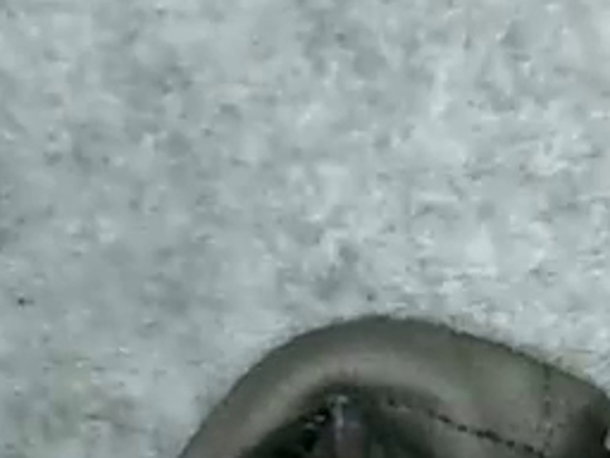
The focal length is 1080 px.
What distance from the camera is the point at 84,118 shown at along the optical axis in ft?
0.39

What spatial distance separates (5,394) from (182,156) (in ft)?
0.13

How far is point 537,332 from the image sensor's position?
0.414 ft

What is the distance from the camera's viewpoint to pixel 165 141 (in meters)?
0.12

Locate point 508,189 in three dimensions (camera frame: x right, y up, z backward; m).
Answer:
(0.023, 0.004, -0.120)

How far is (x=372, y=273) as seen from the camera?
125 mm

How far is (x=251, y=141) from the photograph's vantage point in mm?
120

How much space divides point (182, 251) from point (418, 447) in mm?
35

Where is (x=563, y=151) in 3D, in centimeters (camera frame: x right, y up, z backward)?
(2.9, 0.9, -11.8)

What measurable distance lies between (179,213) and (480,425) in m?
0.04

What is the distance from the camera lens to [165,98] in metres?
0.12

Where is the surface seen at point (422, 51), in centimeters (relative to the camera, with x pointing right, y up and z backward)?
(1.2, 1.9, -11.5)

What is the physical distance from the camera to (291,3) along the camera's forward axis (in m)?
0.11

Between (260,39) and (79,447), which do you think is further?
(79,447)

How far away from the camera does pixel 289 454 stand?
0.12 m

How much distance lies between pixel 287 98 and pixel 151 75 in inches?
0.57

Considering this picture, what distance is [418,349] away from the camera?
12.2 centimetres
